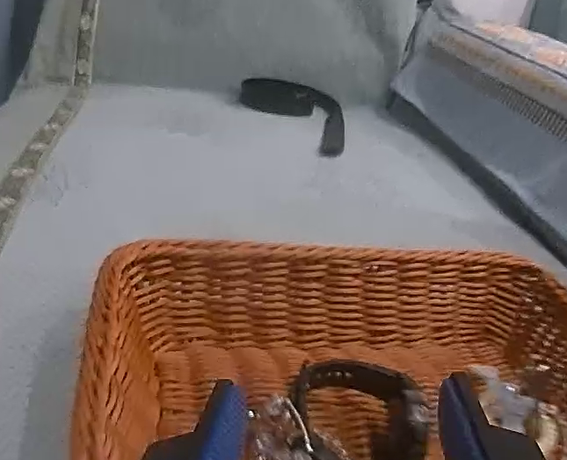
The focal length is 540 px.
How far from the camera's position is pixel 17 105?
808 millimetres

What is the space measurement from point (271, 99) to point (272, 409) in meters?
0.783

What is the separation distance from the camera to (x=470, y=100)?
0.861m

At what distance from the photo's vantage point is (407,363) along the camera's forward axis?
32.2 cm

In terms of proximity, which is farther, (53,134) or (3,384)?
(53,134)

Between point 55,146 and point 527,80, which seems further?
point 527,80

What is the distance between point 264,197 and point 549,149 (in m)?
0.396

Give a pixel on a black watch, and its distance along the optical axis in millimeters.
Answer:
[363,424], 266 millimeters

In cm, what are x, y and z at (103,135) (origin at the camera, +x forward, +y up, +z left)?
(68.4, 12.6, 24.0)

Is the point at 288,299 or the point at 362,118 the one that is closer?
the point at 288,299

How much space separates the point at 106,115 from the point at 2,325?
0.521 m

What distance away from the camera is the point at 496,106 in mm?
795

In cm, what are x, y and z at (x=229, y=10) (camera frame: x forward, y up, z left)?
(100.1, 43.0, 11.2)

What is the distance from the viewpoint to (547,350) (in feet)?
1.044

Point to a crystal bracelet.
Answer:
[279, 455]

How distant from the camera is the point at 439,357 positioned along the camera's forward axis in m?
0.333

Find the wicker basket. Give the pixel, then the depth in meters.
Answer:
[258,283], 0.321 meters

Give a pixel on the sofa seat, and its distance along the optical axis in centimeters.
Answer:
[187,169], 60.7 centimeters

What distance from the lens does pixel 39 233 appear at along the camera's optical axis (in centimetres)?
43.0

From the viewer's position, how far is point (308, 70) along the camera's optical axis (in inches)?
41.72
